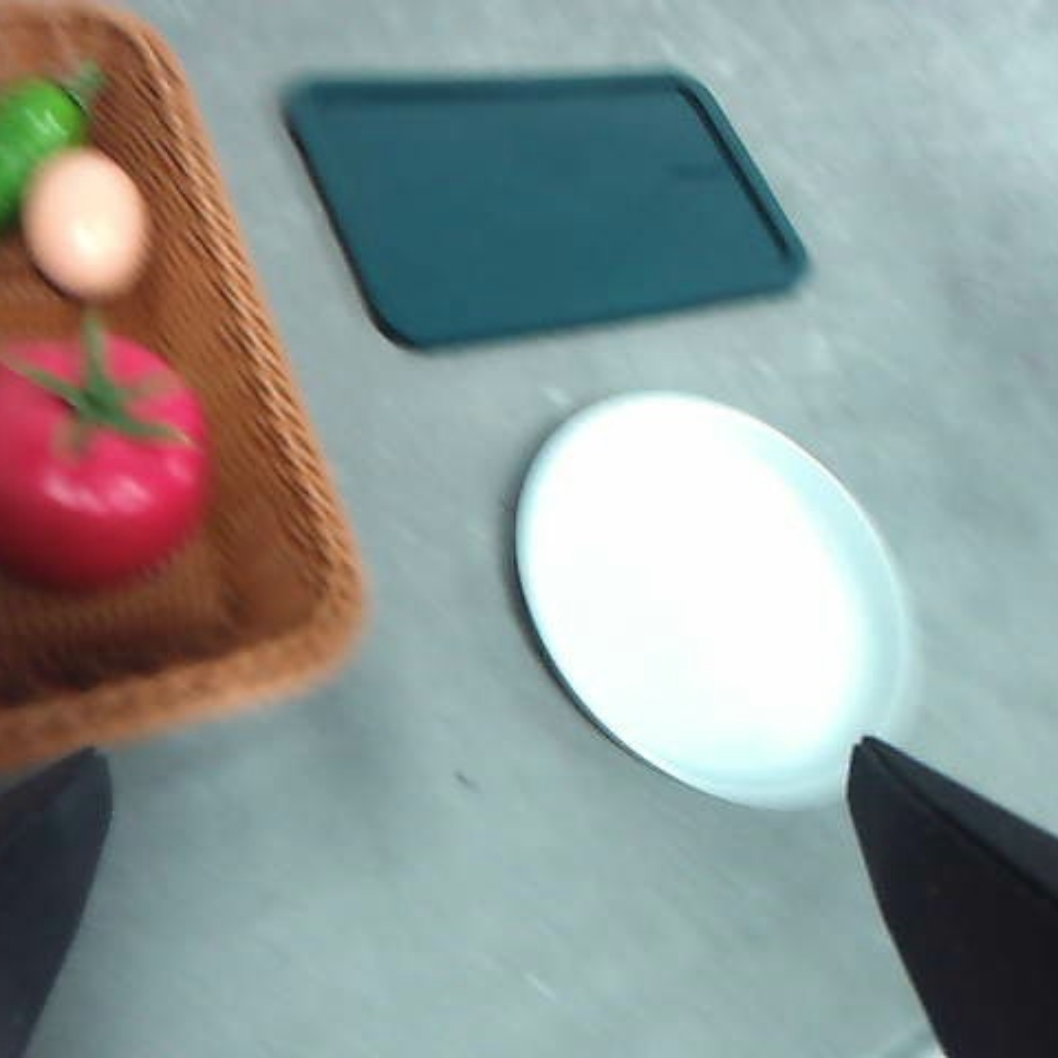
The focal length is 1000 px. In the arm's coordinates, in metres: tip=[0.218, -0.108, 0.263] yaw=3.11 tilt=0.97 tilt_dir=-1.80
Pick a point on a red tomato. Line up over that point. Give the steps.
Red tomato: at (82, 457)
Going straight down, the gripper lands at: (280, 1032)
Offset right in the picture ≈ -0.085 m
Offset up in the picture ≈ 0.142 m
Picture right, in the arm's axes = (cos(yaw), sin(yaw)) = (cos(3.11), sin(3.11)) = (-1.000, 0.032)
Picture up, in the arm's axes = (-sin(yaw), cos(yaw)) = (-0.032, -1.000)
Move = offset right × picture right + offset up × picture up = -0.085 × (-1.000, 0.032) + 0.142 × (-0.032, -1.000) = (0.080, -0.145) m
Target = tip + move = (0.218, -0.108) + (0.080, -0.145) = (0.298, -0.253) m
Distance to move = √(0.080² + (-0.145)²) = 0.166 m
Lined up before moving (within 0.02 m)? 0.166 ≥ 0.02, so no
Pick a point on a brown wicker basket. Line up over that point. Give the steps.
Brown wicker basket: at (281, 441)
Going straight down, the gripper lands at: (280, 1032)
Offset right in the picture ≈ -0.026 m
Offset up in the picture ≈ 0.173 m
Picture right, in the arm's axes = (cos(yaw), sin(yaw)) = (cos(3.11), sin(3.11)) = (-1.000, 0.032)
Picture up, in the arm's axes = (-sin(yaw), cos(yaw)) = (-0.032, -1.000)
Move = offset right × picture right + offset up × picture up = -0.026 × (-1.000, 0.032) + 0.173 × (-0.032, -1.000) = (0.020, -0.174) m
Target = tip + move = (0.218, -0.108) + (0.020, -0.174) = (0.238, -0.282) m
Distance to move = √(0.020² + (-0.174)²) = 0.175 m
Lined up before moving (within 0.02 m)? 0.175 ≥ 0.02, so no
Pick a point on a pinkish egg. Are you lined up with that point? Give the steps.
Pinkish egg: at (89, 221)
Going straight down, the gripper lands at: (280, 1032)
Offset right in the picture ≈ -0.107 m
Offset up in the picture ≈ 0.262 m
Picture right, in the arm's axes = (cos(yaw), sin(yaw)) = (cos(3.11), sin(3.11)) = (-1.000, 0.032)
Picture up, in the arm's axes = (-sin(yaw), cos(yaw)) = (-0.032, -1.000)
Move = offset right × picture right + offset up × picture up = -0.107 × (-1.000, 0.032) + 0.262 × (-0.032, -1.000) = (0.099, -0.265) m
Target = tip + move = (0.218, -0.108) + (0.099, -0.265) = (0.317, -0.373) m
Distance to move = √(0.099² + (-0.265)²) = 0.283 m
Lined up (within 0.02 m)? 0.283 ≥ 0.02, so no
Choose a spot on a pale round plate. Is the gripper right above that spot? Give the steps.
Pale round plate: at (710, 591)
Going straight down, the gripper lands at: (280, 1032)
Offset right in the picture ≈ 0.170 m
Offset up in the picture ≈ 0.181 m
Picture right, in the arm's axes = (cos(yaw), sin(yaw)) = (cos(3.11), sin(3.11)) = (-1.000, 0.032)
Picture up, in the arm's axes = (-sin(yaw), cos(yaw)) = (-0.032, -1.000)
Move = offset right × picture right + offset up × picture up = 0.170 × (-1.000, 0.032) + 0.181 × (-0.032, -1.000) = (-0.176, -0.176) m
Target = tip + move = (0.218, -0.108) + (-0.176, -0.176) = (0.042, -0.284) m
Distance to move = √((-0.176)² + (-0.176)²) = 0.249 m
Lined up (within 0.02 m)? 0.249 ≥ 0.02, so no
